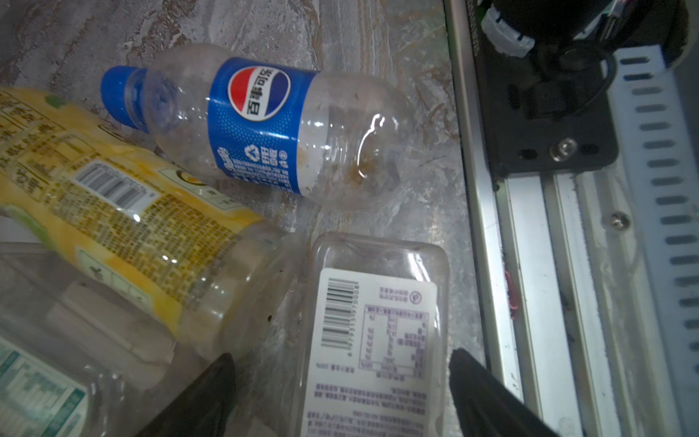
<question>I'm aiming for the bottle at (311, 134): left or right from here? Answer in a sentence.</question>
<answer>With the gripper as reference, the bottle at (311, 134) sits to the left.</answer>
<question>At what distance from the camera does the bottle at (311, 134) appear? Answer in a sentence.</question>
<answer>The camera's distance to the bottle at (311, 134) comes out to 10.6 cm.</answer>
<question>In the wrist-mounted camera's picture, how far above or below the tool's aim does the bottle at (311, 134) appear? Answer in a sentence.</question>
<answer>In the wrist view, the vertical jog that puts the tool tip in line with the bottle at (311, 134) is 7.3 cm up.</answer>
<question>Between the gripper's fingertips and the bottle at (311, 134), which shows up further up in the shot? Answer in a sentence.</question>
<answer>The bottle at (311, 134) is further up in the shot.</answer>
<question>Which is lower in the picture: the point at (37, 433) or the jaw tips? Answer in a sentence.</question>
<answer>The point at (37, 433) is lower in the picture.</answer>
